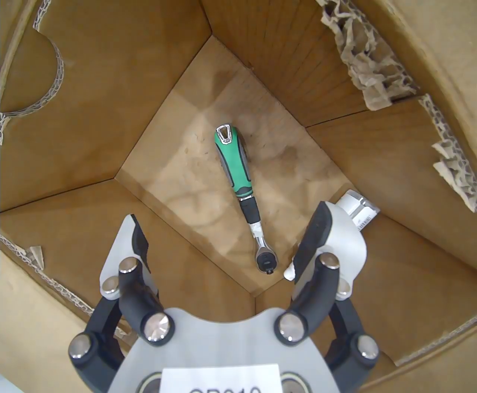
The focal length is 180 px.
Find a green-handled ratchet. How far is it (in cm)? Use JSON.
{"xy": [231, 150], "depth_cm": 20.8}
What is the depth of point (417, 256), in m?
0.158
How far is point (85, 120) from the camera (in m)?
0.143
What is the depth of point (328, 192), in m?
0.231
